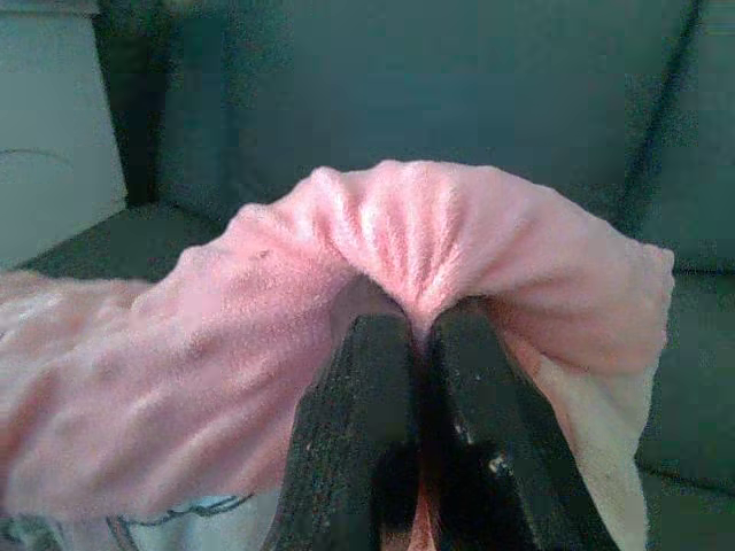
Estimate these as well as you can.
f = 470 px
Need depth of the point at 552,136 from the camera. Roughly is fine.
20 inches
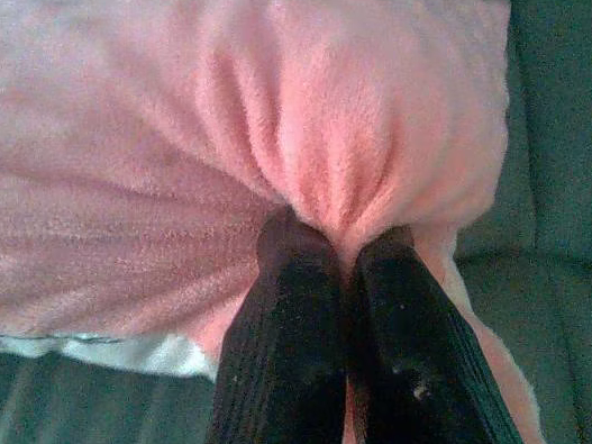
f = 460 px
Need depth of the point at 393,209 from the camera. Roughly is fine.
3 inches
